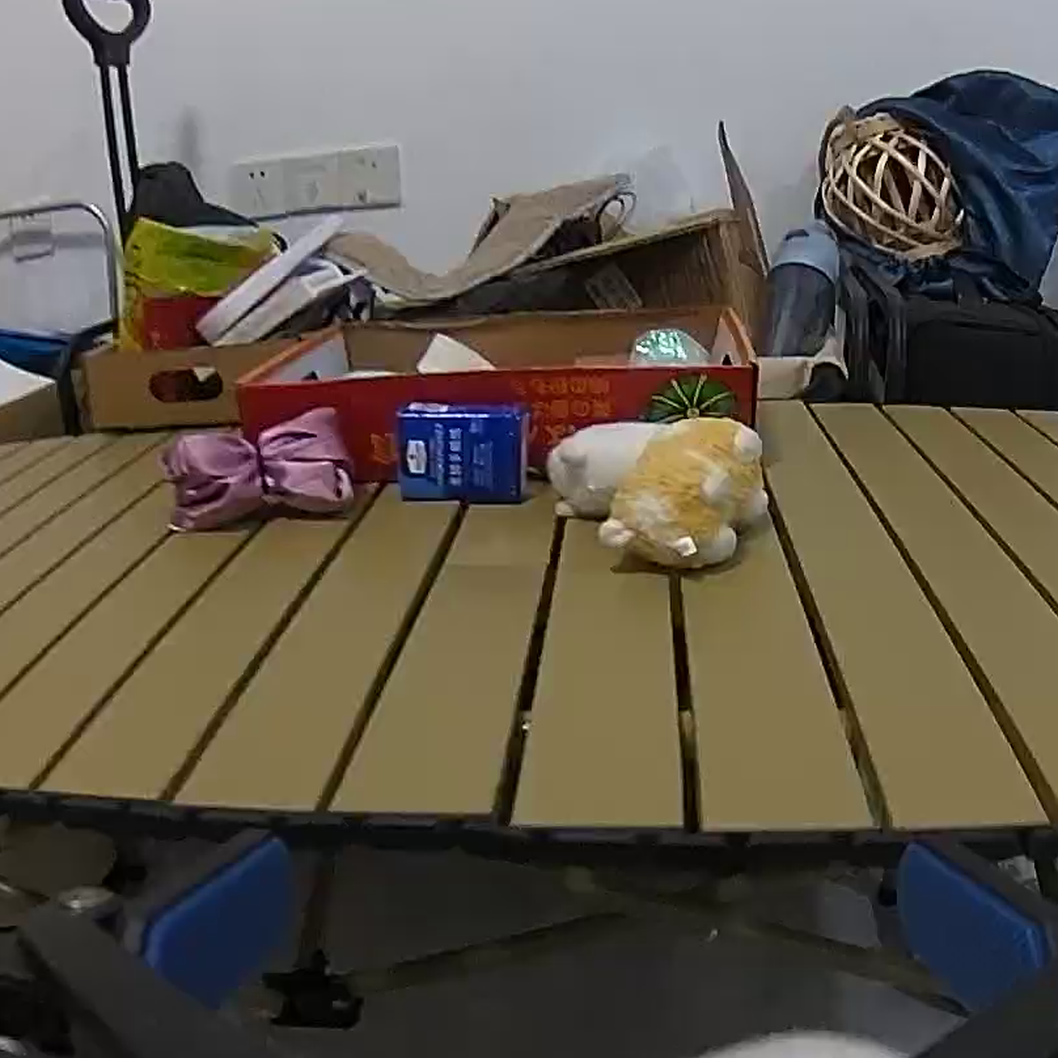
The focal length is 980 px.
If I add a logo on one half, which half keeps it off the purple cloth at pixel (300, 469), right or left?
right

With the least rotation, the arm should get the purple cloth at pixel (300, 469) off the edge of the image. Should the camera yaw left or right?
right

